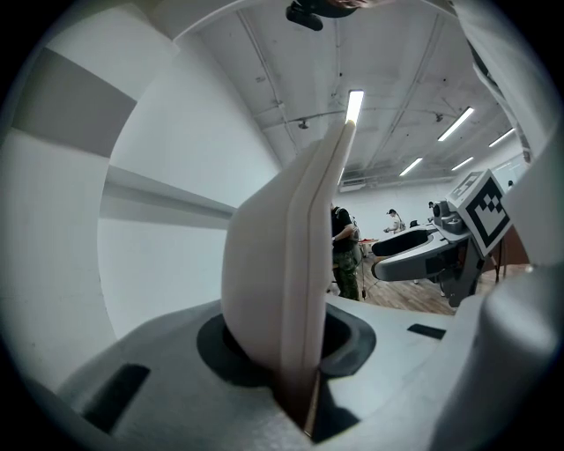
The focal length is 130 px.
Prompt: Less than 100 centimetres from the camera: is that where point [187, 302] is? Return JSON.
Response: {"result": true}

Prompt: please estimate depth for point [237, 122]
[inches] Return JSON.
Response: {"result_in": 46.4}

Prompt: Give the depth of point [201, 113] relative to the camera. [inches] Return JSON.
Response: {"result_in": 26.1}

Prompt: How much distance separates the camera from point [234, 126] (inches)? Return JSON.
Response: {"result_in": 44.0}

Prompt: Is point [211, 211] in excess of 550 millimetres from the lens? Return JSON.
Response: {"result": true}

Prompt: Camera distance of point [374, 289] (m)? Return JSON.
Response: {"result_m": 2.189}

